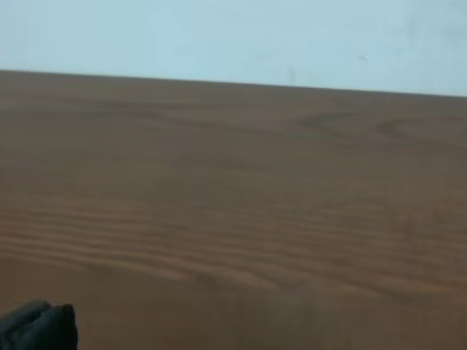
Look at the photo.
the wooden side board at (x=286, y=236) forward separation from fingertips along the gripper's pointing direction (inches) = 9.2
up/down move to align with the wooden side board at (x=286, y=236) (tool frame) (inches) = down by 5.6
